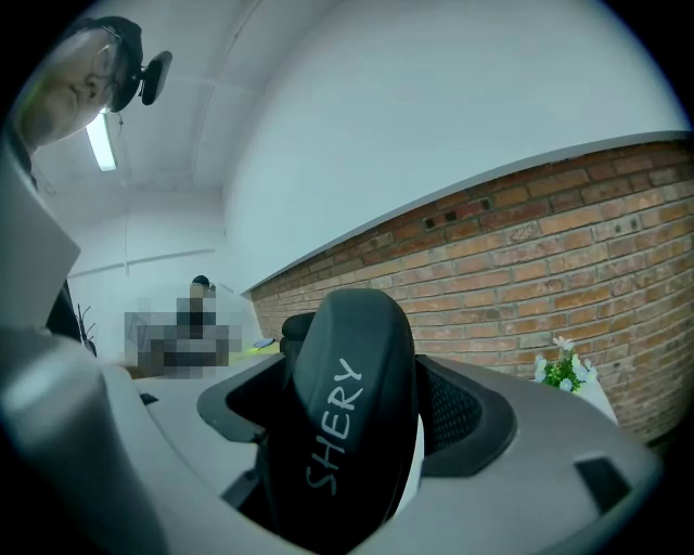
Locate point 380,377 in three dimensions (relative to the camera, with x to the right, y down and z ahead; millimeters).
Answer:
(16, 49, 74)

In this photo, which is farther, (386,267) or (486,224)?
(386,267)

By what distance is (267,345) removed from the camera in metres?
1.592

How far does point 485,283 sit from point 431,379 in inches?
21.40

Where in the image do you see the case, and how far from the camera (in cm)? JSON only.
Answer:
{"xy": [348, 402], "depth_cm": 6.7}

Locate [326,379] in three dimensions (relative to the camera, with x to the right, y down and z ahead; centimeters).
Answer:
(-1.1, 5.1, 7.4)

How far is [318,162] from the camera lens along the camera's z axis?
62.9 centimetres

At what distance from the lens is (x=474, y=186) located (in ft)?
1.335

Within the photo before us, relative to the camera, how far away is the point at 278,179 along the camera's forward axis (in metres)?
0.861

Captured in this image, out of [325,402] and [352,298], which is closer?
[325,402]

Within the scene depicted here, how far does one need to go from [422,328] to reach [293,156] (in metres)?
1.048

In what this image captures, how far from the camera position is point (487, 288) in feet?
1.447

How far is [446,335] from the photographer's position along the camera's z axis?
554 mm

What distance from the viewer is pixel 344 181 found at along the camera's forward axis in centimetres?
56.3

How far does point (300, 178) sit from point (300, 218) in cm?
20.2

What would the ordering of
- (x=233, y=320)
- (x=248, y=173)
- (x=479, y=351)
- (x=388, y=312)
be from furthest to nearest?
(x=233, y=320) → (x=248, y=173) → (x=479, y=351) → (x=388, y=312)

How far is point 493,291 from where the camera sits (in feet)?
1.402

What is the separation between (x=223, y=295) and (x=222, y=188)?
1645 millimetres
